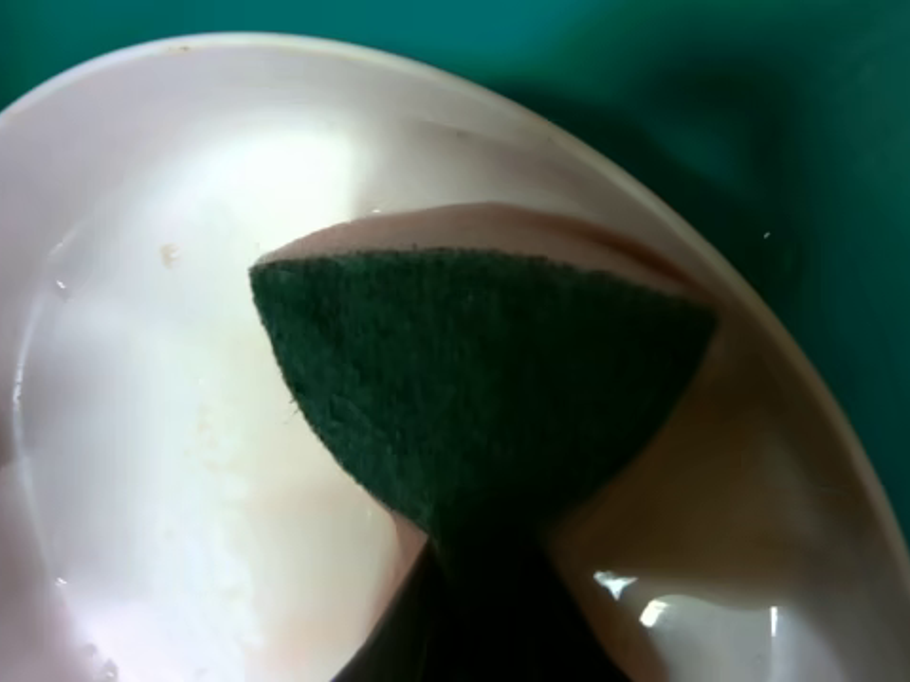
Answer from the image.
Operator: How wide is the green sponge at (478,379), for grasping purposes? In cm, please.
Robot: 5.1
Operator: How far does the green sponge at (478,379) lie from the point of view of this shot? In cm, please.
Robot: 7.5
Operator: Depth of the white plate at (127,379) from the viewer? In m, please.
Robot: 0.124
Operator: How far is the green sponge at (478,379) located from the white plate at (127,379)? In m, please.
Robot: 0.087
